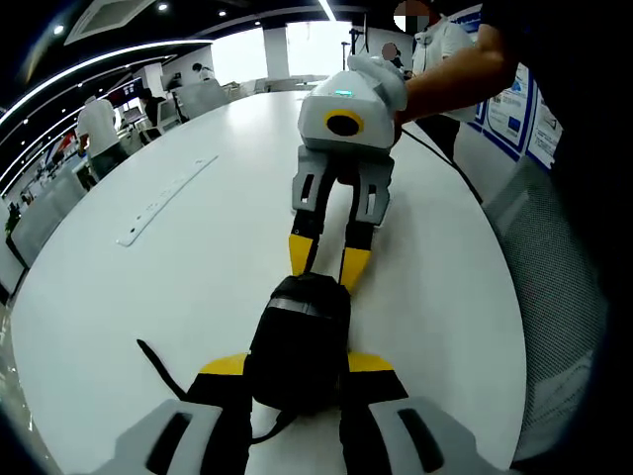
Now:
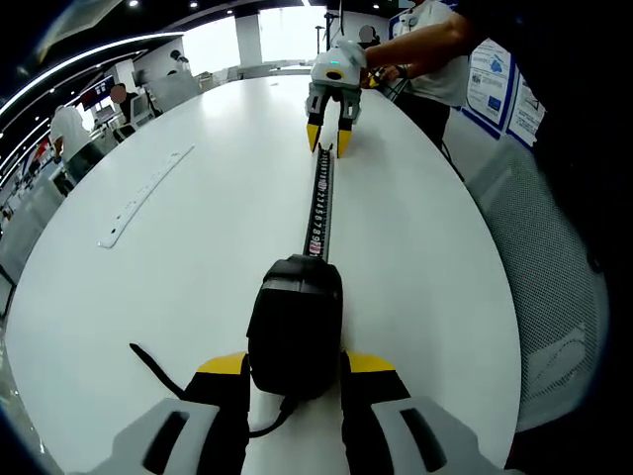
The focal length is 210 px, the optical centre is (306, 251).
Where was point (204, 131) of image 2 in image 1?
[229, 141]
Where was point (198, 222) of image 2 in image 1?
[217, 229]
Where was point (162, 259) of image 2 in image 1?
[179, 262]
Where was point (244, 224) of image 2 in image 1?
[262, 235]
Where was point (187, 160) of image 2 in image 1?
[211, 169]
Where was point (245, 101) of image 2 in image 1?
[272, 114]
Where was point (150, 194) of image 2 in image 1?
[172, 198]
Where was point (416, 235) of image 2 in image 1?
[431, 257]
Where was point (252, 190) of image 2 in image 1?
[273, 203]
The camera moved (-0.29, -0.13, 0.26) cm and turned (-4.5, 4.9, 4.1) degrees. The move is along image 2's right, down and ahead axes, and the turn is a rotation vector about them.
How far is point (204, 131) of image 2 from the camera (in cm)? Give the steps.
In image 1: (229, 141)
Lens distortion: too large to triangulate
Estimated depth ≈ 45.1 cm
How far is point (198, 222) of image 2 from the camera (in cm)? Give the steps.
In image 1: (217, 229)
Lens distortion: too large to triangulate
Estimated depth ≈ 24.1 cm
